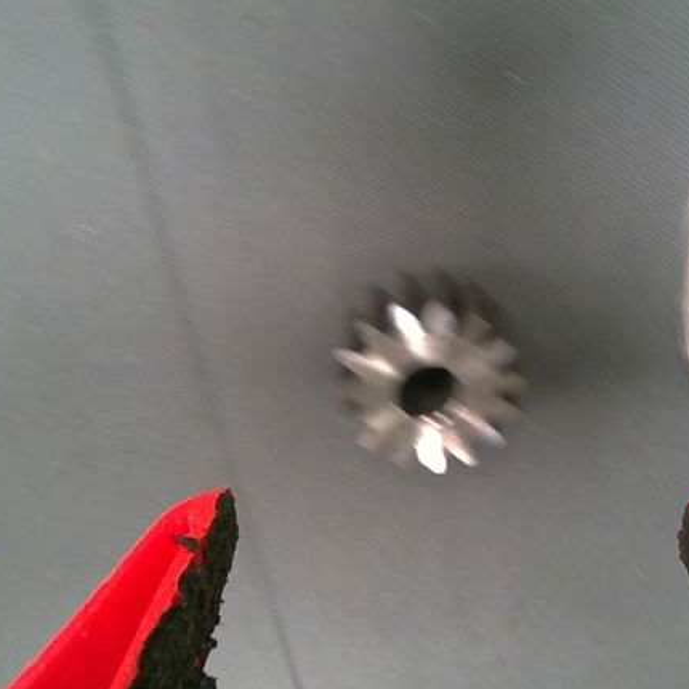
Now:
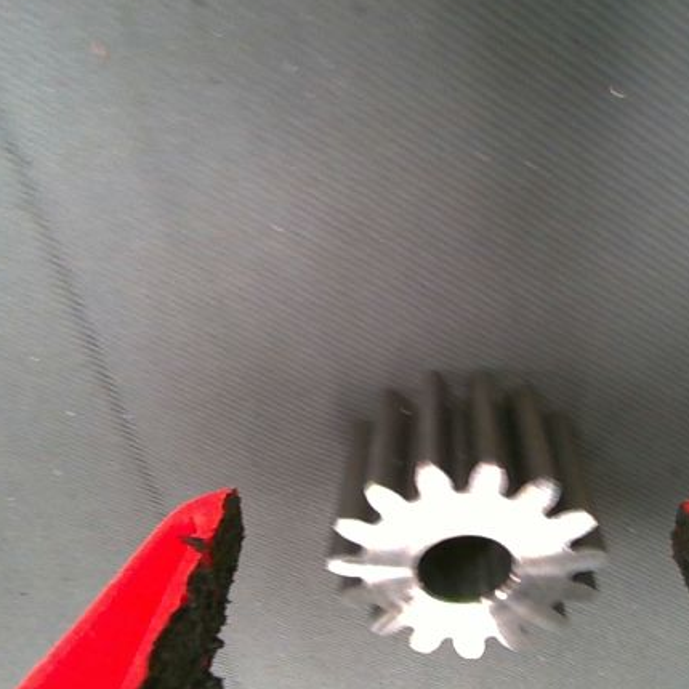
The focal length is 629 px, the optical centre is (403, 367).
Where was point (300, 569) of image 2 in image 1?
[309, 439]
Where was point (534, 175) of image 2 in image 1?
[467, 131]
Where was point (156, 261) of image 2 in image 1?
[218, 193]
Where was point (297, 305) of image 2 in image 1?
[312, 223]
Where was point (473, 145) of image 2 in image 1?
[427, 111]
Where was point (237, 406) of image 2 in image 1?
[269, 301]
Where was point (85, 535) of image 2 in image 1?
[149, 413]
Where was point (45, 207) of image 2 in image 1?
[146, 155]
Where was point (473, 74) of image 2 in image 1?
[426, 66]
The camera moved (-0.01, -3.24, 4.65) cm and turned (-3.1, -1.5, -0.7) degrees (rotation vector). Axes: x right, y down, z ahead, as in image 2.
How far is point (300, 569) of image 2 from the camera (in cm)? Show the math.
Match in image 1: (309, 439)
Lens distortion: small
Without the rotation = (309, 439) rotated by (3.1, 1.5, 0.7) degrees = (326, 403)
Parallax in y = 403 - 569 = -166 px
Pixels from centre = 403 - 367 = 36 px
Depth = (focal length * move down - pixels from centre * move ahead) / parallax = (629 * (-3.24) - 36 * 4.65) / (-166) = (-2037.96 - 167.4) / (-166) = -2205.36 / (-166) = 13.3 cm
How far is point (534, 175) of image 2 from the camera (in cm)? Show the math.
Match in image 1: (467, 131)
Lens distortion: small
Without the rotation = (467, 131) rotated by (3.1, 1.5, 0.7) degrees = (488, 91)
Parallax in y = 91 - 175 = -84 px
Pixels from centre = 91 - 367 = -276 px
Depth = (focal length * move down - pixels from centre * move ahead) / parallax = (629 * (-3.24) - (-276) * 4.65) / (-84) = (-2037.96 - (-1283.4)) / (-84) = -754.56 / (-84) = 9.0 cm
